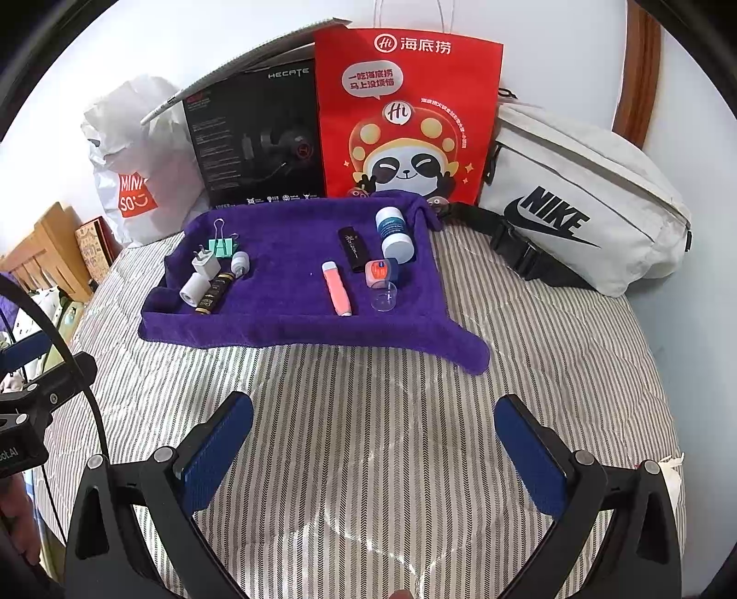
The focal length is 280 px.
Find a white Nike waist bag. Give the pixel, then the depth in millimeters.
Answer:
(576, 203), 270 millimeters

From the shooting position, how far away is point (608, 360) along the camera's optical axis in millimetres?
249

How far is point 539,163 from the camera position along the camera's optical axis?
11.17 inches

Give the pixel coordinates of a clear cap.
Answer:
(385, 297)

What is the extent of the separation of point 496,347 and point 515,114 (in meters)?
0.298

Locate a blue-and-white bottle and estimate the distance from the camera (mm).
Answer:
(394,235), 309 mm

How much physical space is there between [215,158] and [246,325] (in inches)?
11.83

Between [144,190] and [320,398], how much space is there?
0.397 metres

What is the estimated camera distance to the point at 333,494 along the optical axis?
185mm

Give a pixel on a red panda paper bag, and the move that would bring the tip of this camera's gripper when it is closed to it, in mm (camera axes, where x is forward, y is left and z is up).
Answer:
(406, 120), offset (170, -39, 282)

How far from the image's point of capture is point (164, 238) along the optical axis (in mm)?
401

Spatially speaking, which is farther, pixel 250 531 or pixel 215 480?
pixel 250 531

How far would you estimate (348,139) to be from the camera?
1.061 feet

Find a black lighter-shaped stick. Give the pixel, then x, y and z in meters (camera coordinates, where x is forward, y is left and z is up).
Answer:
(353,249), at (0.331, 0.025, 0.076)

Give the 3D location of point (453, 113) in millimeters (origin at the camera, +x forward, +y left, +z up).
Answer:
(284, -100, 253)

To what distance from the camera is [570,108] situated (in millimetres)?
275

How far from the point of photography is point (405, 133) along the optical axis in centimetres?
31.2

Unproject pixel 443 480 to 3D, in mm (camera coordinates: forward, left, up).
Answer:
(190, -54, -132)

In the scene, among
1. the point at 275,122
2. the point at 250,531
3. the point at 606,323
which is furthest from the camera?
the point at 275,122

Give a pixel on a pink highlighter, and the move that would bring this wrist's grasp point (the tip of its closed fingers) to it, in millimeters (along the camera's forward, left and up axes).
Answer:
(337, 288), offset (164, 39, 62)

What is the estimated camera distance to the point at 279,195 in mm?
407

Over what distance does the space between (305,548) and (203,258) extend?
0.333m

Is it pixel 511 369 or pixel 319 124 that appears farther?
pixel 319 124
